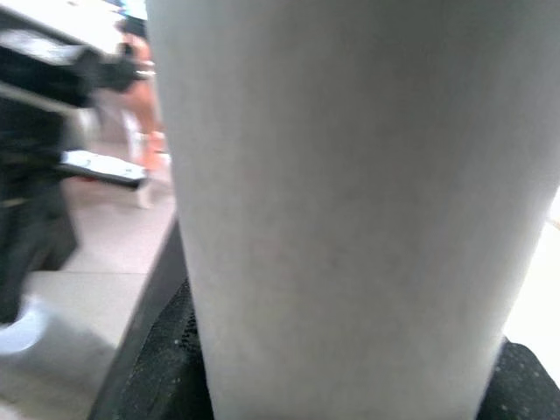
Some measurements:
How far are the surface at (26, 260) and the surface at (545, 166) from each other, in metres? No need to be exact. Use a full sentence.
A straight line from the surface at (26, 260) to the surface at (545, 166) would be 0.18 metres long.
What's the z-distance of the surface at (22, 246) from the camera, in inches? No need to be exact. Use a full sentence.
The surface at (22, 246) appears at a camera distance of 6 inches.
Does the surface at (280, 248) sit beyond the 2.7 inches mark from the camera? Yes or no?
No
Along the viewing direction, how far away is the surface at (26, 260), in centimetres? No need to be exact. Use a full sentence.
The surface at (26, 260) lies at roughly 15 centimetres from the camera.
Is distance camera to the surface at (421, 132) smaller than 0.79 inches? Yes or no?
No
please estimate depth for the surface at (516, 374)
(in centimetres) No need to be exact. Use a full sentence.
Seen from the camera, the surface at (516, 374) lies at a depth of 6 centimetres.
